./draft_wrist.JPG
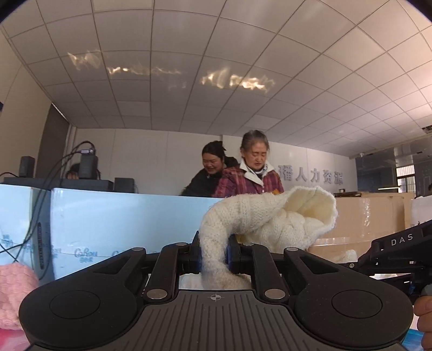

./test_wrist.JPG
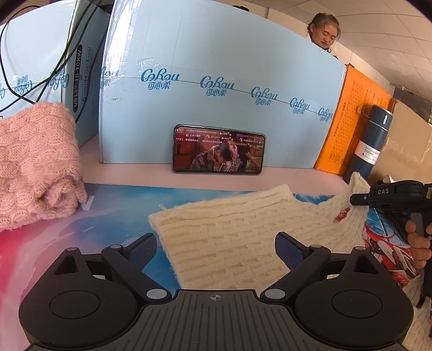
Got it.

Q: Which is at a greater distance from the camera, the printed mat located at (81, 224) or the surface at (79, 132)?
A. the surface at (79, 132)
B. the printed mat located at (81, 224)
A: A
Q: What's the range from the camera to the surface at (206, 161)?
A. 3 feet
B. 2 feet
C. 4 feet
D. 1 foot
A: D
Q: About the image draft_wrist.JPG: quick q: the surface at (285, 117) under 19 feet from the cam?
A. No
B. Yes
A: B
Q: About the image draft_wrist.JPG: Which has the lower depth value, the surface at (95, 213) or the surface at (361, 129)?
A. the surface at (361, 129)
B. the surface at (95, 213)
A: B
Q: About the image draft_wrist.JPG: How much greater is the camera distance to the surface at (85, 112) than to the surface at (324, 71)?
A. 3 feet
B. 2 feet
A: A
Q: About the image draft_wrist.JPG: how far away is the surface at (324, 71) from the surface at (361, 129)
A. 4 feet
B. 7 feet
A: B
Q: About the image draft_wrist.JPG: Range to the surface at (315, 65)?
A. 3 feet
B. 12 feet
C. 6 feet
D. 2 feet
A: C
